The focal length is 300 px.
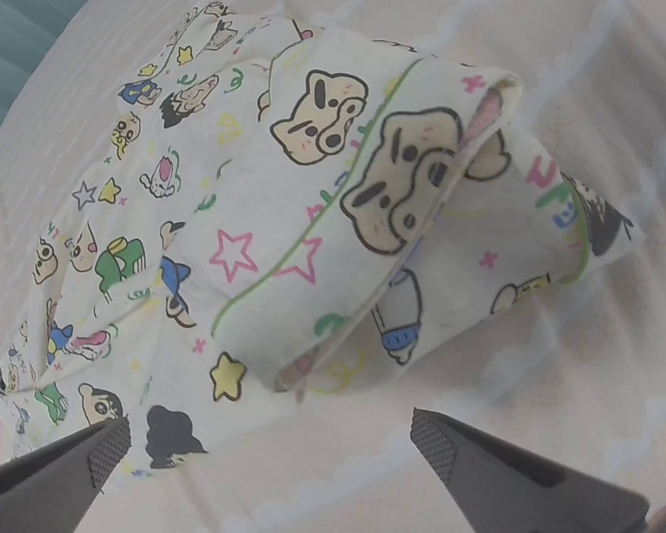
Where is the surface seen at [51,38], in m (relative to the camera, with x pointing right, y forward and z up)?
(-1.053, 0.667, 0.949)

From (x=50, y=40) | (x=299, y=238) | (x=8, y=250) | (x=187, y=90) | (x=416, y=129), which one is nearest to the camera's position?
(x=416, y=129)

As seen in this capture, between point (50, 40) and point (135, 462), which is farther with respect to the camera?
point (50, 40)

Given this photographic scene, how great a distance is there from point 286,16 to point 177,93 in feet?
0.39

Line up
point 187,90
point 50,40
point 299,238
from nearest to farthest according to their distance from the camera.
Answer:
point 299,238
point 187,90
point 50,40

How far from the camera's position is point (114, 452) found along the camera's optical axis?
0.07 m

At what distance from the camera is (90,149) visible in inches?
10.41

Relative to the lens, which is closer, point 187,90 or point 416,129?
point 416,129

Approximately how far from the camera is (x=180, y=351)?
0.14m

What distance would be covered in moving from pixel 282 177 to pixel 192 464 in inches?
6.99

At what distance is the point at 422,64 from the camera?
0.11 meters

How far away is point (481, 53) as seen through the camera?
6.25 inches

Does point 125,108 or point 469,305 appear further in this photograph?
point 125,108

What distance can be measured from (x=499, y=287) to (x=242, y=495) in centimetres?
17.0

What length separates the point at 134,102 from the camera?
217 millimetres

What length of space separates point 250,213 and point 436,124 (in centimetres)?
8.7

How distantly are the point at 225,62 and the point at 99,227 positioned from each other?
0.17 metres

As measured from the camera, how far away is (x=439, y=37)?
16.9 cm

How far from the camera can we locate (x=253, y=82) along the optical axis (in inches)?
7.30

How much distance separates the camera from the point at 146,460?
133 millimetres

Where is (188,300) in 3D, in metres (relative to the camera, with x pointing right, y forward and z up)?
(-0.070, 0.134, -0.017)

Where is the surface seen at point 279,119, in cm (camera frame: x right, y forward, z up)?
(-2.4, 14.1, 7.5)

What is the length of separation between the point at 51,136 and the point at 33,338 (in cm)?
36.5
